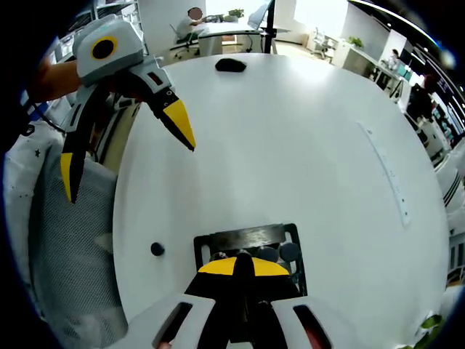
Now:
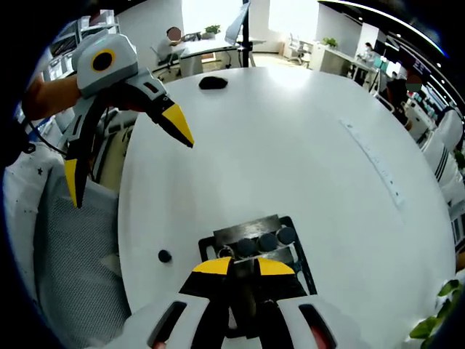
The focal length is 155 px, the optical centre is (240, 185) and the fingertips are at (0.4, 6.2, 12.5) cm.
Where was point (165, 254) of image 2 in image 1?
[158, 247]
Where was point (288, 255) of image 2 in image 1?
[286, 265]
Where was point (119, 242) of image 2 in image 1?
[113, 229]
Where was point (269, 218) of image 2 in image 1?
[274, 227]
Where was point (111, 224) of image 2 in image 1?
[108, 205]
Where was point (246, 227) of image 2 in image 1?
[247, 234]
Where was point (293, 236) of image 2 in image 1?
[296, 255]
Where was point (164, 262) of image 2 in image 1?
[156, 255]
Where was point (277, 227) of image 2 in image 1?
[281, 239]
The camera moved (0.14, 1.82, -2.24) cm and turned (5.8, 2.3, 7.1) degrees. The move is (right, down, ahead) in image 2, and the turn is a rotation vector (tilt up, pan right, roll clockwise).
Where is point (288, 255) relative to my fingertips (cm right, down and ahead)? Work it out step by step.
Match in image 1: (286, 265)
Lens distortion: too large to triangulate
Depth ≈ 15.5 cm
Right of the camera ≈ 5.4 cm
Down from the camera ≈ 7.8 cm
From the fingertips = (right, down, depth) − fingertips = (5.4, 7.8, 15.5) − (0.4, 6.2, 12.5) = (5.0, 1.6, 3.0) cm
Between the fingers? no
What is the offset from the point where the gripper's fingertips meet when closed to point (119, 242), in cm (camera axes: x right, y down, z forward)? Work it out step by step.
Match in image 1: (113, 229)
Lens distortion: large, but it mostly cancels out here
Without the rotation = (113, 229) rotated by (-5.8, -2.3, -7.1) degrees = (105, 266)
Shift in y = 266 − 242 = 24 px
Pixels from centre = 266 − 185 = 81 px
Depth = (focal length × move down − pixels from centre × move ahead) ÷ shift = (155 × 1.82 − 81 × (-2.24)) ÷ 24 = (282.1 − (-181.44)) ÷ 24 = 463.54 ÷ 24 = 19.3 cm
Right of the camera ≈ -20.8 cm
Down from the camera ≈ 9.7 cm
From the fingertips = (right, down, depth) − fingertips = (-20.8, 9.7, 19.3) − (0.4, 6.2, 12.5) = (-21.2, 3.5, 6.8) cm
Between the fingers? no
